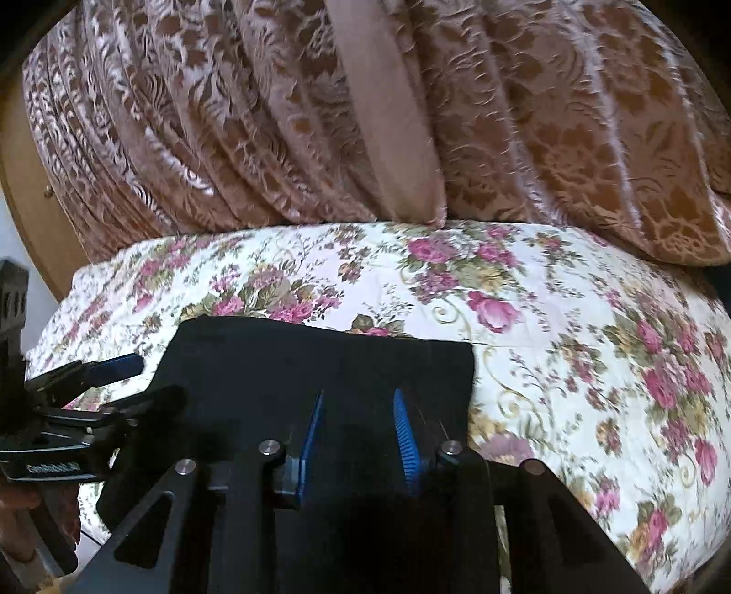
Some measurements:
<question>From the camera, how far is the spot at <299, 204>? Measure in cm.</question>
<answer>51.6 cm.</answer>
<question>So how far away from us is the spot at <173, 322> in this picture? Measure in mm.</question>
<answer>362 mm.</answer>
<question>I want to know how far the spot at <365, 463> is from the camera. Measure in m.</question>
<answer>0.148 m.</answer>
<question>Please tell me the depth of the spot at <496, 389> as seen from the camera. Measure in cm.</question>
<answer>23.9 cm.</answer>
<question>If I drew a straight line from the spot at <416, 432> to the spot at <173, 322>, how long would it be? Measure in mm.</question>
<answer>415 mm.</answer>
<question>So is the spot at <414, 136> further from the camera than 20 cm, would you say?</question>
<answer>Yes.</answer>
